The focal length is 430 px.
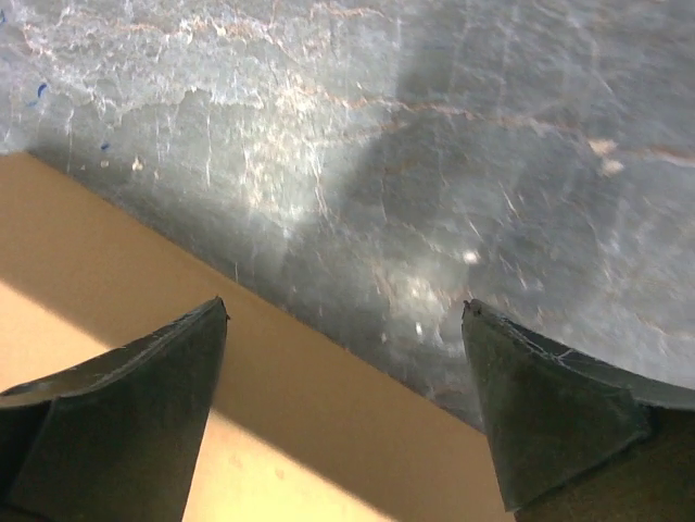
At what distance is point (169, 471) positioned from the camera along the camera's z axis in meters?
0.103

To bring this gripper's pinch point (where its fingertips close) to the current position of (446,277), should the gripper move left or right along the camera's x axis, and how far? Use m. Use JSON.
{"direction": "right", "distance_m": 0.040}

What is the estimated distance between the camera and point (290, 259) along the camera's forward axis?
0.174 m

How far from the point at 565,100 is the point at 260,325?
0.437ft

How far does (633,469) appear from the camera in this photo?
63 millimetres

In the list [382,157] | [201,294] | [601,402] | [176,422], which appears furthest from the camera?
[201,294]

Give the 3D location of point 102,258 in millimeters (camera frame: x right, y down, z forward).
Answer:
(-91, -2, 156)

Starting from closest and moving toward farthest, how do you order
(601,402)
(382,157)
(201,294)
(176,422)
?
1. (601,402)
2. (176,422)
3. (382,157)
4. (201,294)

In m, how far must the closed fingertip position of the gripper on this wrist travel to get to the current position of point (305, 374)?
0.033

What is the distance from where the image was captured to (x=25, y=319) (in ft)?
0.430

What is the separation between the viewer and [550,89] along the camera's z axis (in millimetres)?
126

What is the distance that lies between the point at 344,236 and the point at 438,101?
0.059m

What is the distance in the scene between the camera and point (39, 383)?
0.079m

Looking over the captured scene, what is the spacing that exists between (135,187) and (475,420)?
179 mm

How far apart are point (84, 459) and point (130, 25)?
0.143m

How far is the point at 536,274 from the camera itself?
15.3 cm

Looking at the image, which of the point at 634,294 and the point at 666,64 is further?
the point at 634,294

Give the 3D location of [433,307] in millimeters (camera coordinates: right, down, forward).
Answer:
(34, 18, 169)

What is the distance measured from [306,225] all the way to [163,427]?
89 mm

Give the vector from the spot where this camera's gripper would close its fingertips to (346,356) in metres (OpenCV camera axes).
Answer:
(0.002, 0.024, 0.036)

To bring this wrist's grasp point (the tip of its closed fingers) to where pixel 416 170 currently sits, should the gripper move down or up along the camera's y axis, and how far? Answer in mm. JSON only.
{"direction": "up", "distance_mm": 49}

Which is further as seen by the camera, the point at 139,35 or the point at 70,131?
the point at 70,131

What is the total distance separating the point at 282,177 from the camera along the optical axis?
0.159 meters

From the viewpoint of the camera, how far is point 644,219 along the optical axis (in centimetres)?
13.6

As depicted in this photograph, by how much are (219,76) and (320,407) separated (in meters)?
0.123

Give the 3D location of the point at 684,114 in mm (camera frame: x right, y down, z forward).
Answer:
(97, -42, 121)

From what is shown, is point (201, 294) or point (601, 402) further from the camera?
point (201, 294)
